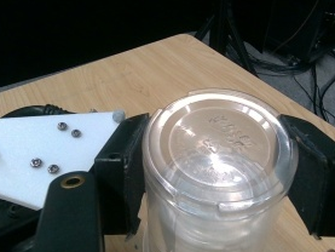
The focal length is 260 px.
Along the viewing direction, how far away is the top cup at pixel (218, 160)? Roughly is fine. Approximately 3 in.
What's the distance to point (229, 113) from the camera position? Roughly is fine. It's 4 in away.
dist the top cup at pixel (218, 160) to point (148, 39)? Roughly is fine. About 55 in.
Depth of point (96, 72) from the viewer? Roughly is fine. Estimated at 20 in.
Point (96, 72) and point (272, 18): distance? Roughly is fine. Estimated: 53 in.
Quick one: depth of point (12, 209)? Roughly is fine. That's 5 in.
